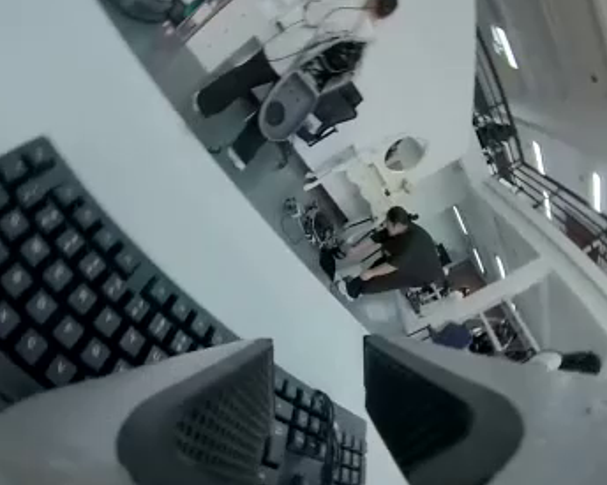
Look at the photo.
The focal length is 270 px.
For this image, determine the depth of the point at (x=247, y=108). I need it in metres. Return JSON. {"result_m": 2.565}
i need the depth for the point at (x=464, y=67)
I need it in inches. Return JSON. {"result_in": 92.2}
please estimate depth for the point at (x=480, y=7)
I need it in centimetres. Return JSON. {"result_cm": 392.4}
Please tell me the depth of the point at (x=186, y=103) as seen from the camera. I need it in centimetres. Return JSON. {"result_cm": 166.3}
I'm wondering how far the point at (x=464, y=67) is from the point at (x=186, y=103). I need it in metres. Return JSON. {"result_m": 2.980}
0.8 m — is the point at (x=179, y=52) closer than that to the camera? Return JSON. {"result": false}
